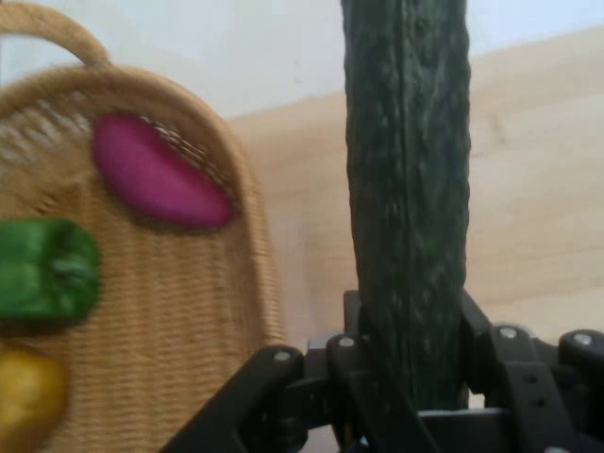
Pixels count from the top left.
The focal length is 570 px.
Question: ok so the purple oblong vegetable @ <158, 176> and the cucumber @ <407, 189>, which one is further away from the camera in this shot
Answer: The purple oblong vegetable

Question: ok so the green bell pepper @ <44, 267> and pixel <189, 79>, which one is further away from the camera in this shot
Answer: Pixel <189, 79>

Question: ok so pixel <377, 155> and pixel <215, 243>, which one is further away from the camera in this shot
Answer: Pixel <215, 243>

